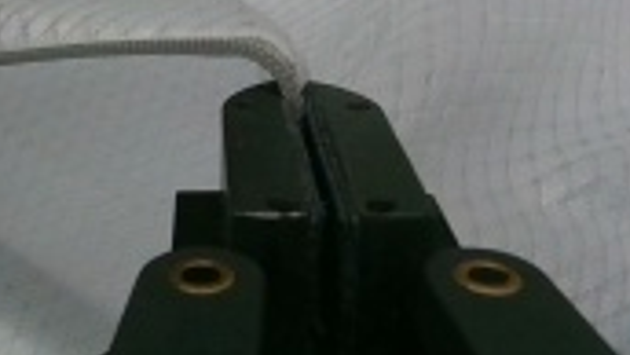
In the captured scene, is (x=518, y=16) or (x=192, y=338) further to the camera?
(x=518, y=16)

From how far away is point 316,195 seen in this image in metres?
0.086

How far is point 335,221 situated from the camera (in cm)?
8.1

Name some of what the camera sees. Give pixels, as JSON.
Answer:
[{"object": "band", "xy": [93, 49]}]

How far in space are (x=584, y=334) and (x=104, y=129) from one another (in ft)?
0.510

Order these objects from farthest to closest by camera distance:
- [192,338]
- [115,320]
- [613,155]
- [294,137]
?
[613,155] > [115,320] > [294,137] > [192,338]

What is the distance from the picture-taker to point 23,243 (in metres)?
0.180

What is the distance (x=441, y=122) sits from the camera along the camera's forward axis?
0.687 feet

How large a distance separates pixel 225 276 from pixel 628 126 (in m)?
0.167

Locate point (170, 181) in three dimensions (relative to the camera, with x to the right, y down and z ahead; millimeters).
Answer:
(-36, 1, 194)

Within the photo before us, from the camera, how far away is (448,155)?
0.204m

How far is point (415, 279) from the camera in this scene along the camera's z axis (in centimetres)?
7.7

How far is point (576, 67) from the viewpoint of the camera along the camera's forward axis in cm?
22.3

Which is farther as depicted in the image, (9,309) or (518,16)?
(518,16)

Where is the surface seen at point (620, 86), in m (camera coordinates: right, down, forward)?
(0.081, -0.025, 0.220)

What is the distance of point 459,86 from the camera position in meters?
0.217

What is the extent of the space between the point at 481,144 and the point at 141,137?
0.283 ft

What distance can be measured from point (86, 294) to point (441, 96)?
104mm
